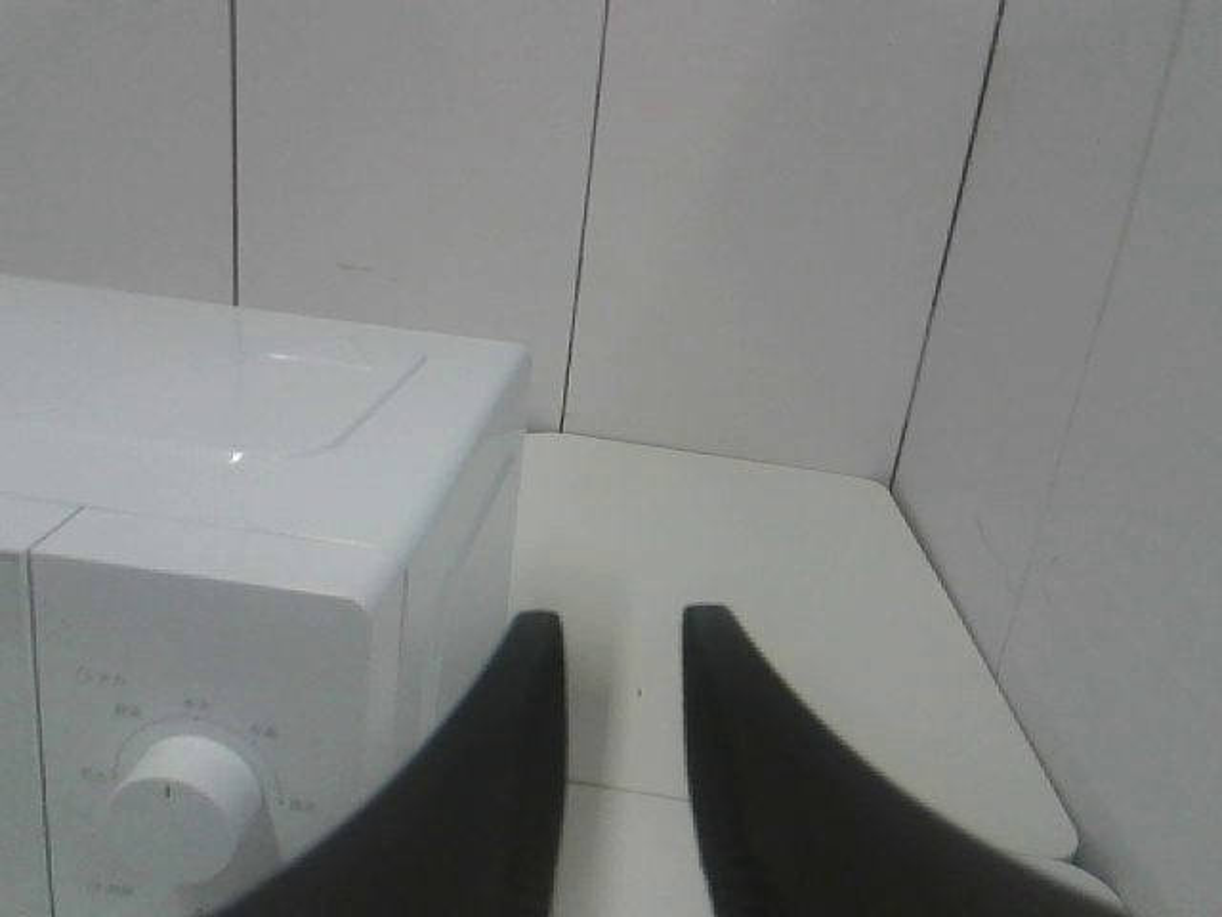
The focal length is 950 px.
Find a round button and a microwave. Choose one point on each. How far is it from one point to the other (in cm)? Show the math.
Round button: at (184, 807), depth ≈ 25.3 cm
Microwave: at (260, 505), depth ≈ 28.6 cm
Offset in the image plane ≈ 7.7 cm
Depth offset = 28.6 - 25.3 = 3.3 cm
Distance = √(offset in the image plane² + depth offset²) = √(7.7² + 3.3²) = 8.4 cm
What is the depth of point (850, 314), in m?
0.954
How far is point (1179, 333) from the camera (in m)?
0.544
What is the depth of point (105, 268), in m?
0.985
